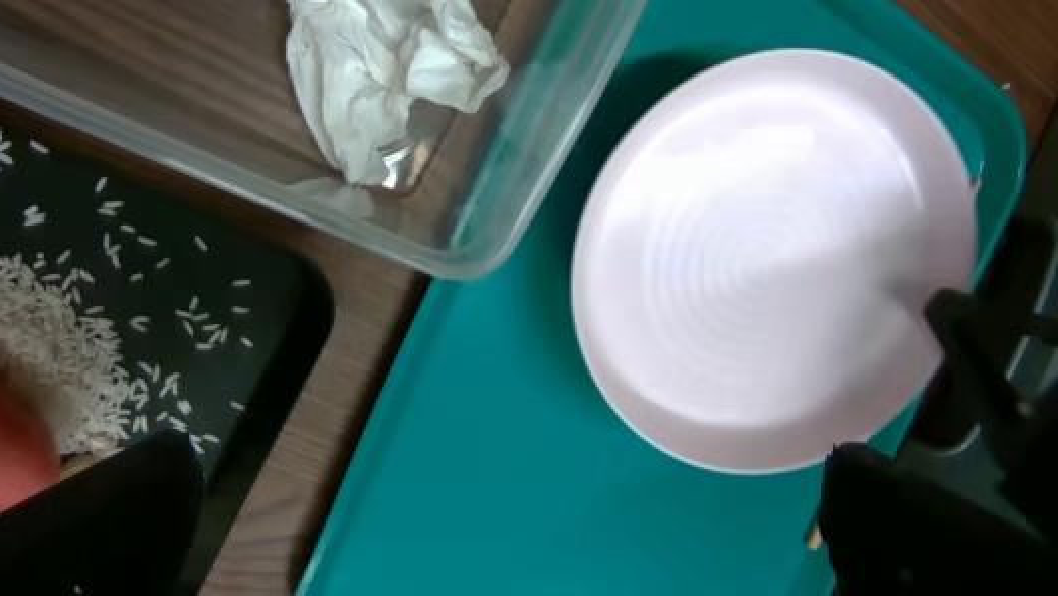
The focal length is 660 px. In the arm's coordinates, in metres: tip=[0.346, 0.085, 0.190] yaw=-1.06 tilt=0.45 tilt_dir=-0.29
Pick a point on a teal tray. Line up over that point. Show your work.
Teal tray: at (507, 496)
Where the gripper would land: (359, 246)
Gap right in the image ≈ 0.068 m
Gap up in the image ≈ -0.128 m
Image right, in the arm's axes = (cos(yaw), sin(yaw)) = (cos(-1.06), sin(-1.06)) = (0.489, -0.872)
Image up, in the arm's axes = (-sin(yaw), cos(yaw)) = (0.872, 0.489)
Move = gap right · image right + gap up · image up = 0.068 · (0.489, -0.872) + (-0.128) · (0.872, 0.489) = (-0.078, -0.122) m
New position = tip + move = (0.346, 0.085) + (-0.078, -0.122) = (0.268, -0.037) m
Length of the move = √((-0.078)² + (-0.122)²) = 0.145 m
Lined up before the move (within 0.02 m)? 0.145 ≥ 0.02, so no
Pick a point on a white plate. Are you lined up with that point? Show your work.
White plate: at (777, 232)
Where the gripper would land: (359, 246)
Gap right in the image ≈ 0.200 m
Gap up in the image ≈ 0.003 m
Image right, in the arm's axes = (cos(yaw), sin(yaw)) = (cos(-1.06), sin(-1.06)) = (0.489, -0.872)
Image up, in the arm's axes = (-sin(yaw), cos(yaw)) = (0.872, 0.489)
Move = gap right · image right + gap up · image up = 0.200 · (0.489, -0.872) + 0.003 · (0.872, 0.489) = (0.100, -0.173) m
New position = tip + move = (0.346, 0.085) + (0.100, -0.173) = (0.446, -0.088) m
Length of the move = √(0.100² + (-0.173)²) = 0.200 m
Lined up (within 0.02 m)? 0.200 ≥ 0.02, so no
